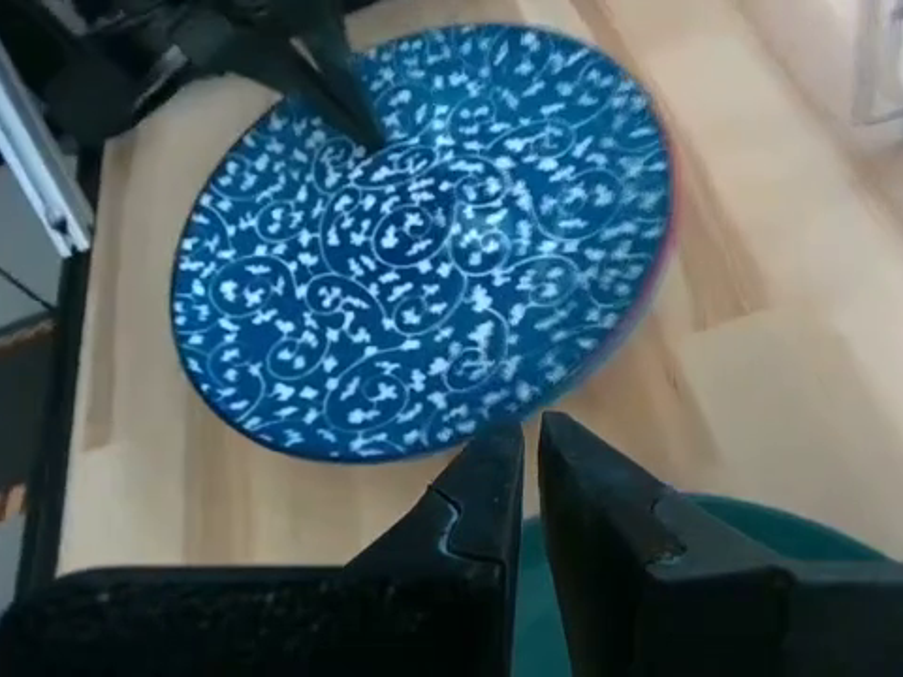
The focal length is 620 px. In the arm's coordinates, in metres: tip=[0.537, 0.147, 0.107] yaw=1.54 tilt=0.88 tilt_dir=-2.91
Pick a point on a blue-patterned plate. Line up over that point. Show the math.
Blue-patterned plate: pixel (411, 283)
Where the gripper would land: (622, 537)
Offset right in the image ≈ -0.070 m
Offset up in the image ≈ 0.098 m
Image right, in the arm's axes = (cos(yaw), sin(yaw)) = (cos(1.54), sin(1.54)) = (0.031, 1.000)
Image up, in the arm's axes = (-sin(yaw), cos(yaw)) = (-1.000, 0.031)
Move = offset right × image right + offset up × image up = -0.070 × (0.031, 1.000) + 0.098 × (-1.000, 0.031) = (-0.100, -0.067) m
Goal = tip + move = (0.537, 0.147) + (-0.100, -0.067) = (0.437, 0.080) m
Distance to move = √((-0.100)² + (-0.067)²) = 0.120 m
Lined up already (within 0.02 m)? 0.120 ≥ 0.02, so no
